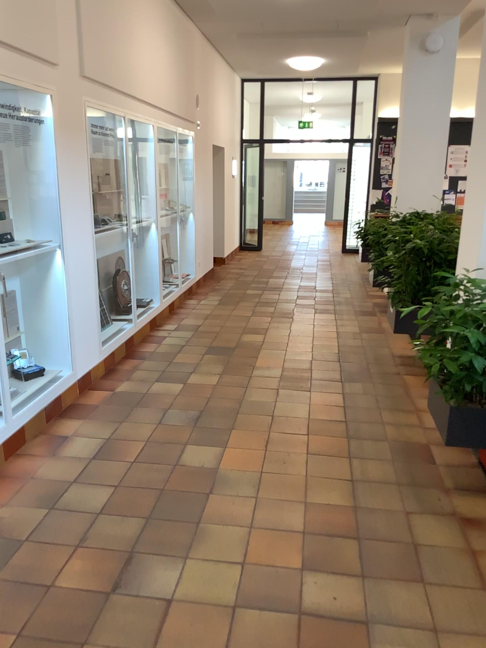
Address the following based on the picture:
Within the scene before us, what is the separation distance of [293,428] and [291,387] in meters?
0.70

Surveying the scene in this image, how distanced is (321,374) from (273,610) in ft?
8.40

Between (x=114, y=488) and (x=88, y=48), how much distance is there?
3.12m

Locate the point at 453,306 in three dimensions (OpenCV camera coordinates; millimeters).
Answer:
(1063, -53, 2701)

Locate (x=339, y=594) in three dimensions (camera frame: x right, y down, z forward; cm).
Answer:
(39, 111, 215)

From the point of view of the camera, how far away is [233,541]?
2.47 m

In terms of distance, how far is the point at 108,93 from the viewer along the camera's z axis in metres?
4.36

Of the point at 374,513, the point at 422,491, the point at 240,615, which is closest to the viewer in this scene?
the point at 240,615

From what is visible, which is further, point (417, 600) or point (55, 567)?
point (55, 567)

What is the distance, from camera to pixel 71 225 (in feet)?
12.6

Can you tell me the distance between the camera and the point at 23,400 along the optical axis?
3.53 m

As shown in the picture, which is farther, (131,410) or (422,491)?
(131,410)

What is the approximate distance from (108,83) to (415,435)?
11.7 ft

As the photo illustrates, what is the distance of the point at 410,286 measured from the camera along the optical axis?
450cm

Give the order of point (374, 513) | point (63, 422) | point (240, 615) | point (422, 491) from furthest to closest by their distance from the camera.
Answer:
point (63, 422) > point (422, 491) > point (374, 513) > point (240, 615)

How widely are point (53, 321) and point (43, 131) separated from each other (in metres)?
1.32

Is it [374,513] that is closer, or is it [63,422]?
[374,513]

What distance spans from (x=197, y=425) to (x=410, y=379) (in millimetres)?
1845

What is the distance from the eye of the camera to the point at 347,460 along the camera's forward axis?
3156mm

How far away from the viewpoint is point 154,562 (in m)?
2.33

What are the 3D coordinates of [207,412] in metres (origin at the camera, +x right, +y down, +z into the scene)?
(-0.24, 0.68, 3.80)

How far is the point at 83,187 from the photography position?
3906mm

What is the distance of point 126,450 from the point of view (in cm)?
326
